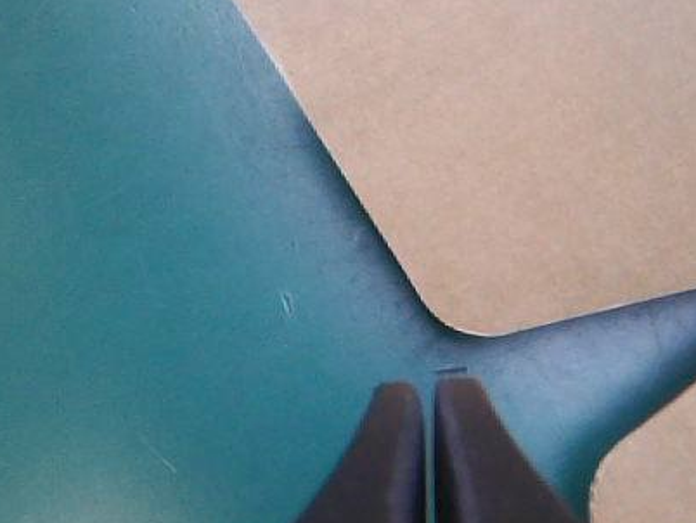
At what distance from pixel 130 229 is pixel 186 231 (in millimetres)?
16

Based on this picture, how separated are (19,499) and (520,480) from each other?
0.663 ft

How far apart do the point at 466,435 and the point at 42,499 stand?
18.8cm

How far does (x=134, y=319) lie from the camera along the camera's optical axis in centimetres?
25.7

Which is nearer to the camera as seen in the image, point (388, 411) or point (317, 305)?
point (388, 411)

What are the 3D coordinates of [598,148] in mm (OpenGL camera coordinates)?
(63, 29, -211)

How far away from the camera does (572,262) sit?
0.222 meters

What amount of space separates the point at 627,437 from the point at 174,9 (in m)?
0.184

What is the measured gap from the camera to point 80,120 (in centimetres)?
26.7

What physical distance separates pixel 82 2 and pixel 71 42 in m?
0.013

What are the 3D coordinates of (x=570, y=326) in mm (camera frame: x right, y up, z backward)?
(64, -19, -243)

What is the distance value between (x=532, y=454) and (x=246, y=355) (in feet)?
0.282

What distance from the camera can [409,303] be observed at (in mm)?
249

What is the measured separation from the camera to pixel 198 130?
263 mm

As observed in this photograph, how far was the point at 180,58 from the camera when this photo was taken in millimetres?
266

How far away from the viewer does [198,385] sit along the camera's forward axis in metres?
0.252

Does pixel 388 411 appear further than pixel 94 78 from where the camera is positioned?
No

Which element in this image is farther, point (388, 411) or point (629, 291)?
point (629, 291)

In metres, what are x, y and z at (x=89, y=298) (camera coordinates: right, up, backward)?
(-0.075, -0.011, -0.259)

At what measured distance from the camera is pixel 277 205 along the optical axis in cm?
25.7

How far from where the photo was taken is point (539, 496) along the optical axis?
86 mm
